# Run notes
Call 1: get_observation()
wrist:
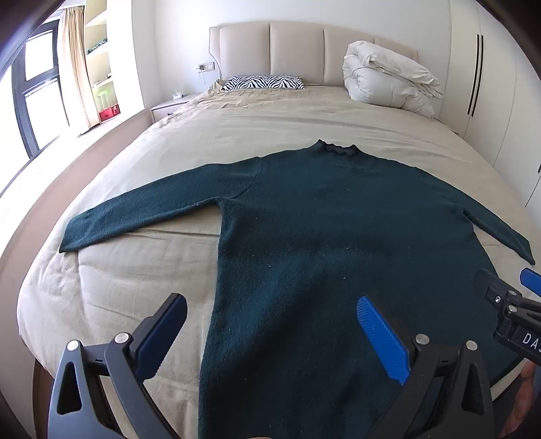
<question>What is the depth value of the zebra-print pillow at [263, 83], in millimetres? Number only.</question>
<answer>1198</answer>
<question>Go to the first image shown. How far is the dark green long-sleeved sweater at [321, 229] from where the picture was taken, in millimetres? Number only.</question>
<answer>277</answer>
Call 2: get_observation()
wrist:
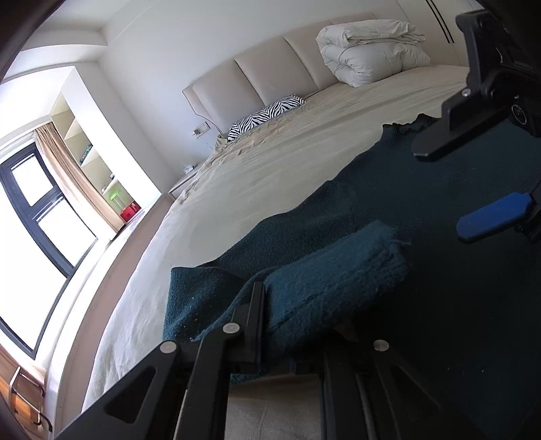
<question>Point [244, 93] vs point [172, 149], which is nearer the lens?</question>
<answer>point [244, 93]</answer>
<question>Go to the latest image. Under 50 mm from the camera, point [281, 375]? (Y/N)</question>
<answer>N</answer>
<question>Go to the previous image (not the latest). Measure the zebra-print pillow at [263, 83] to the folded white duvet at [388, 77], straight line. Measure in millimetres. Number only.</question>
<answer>853</answer>
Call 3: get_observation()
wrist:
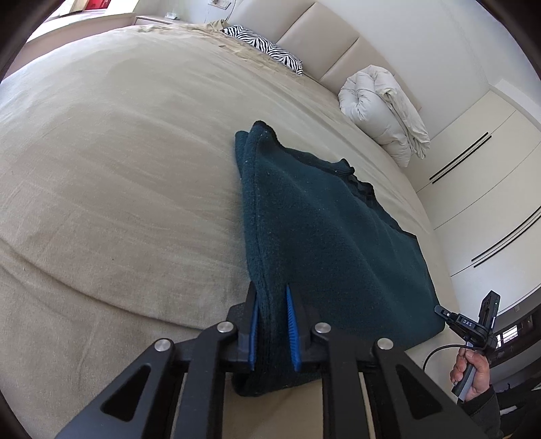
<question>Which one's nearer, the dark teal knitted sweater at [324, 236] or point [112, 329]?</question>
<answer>point [112, 329]</answer>
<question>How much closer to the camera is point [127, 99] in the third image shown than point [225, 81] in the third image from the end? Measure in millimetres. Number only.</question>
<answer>1141</answer>
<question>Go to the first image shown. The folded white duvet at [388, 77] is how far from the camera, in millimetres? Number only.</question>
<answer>805</answer>
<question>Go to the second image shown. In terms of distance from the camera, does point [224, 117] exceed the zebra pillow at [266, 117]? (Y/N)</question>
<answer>Y</answer>
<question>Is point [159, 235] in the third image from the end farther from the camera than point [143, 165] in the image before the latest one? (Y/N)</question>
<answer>N</answer>
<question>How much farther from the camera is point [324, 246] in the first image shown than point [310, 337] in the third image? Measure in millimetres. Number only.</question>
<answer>179</answer>
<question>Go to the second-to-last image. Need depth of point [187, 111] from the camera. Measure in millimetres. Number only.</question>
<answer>1501</answer>
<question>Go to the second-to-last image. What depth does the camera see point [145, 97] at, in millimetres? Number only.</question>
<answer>1369</answer>
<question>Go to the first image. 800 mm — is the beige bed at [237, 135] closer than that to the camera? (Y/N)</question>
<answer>Y</answer>
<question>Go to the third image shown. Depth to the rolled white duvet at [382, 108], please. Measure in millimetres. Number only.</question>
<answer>889</answer>
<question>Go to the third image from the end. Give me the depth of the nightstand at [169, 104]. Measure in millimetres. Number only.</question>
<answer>1357</answer>
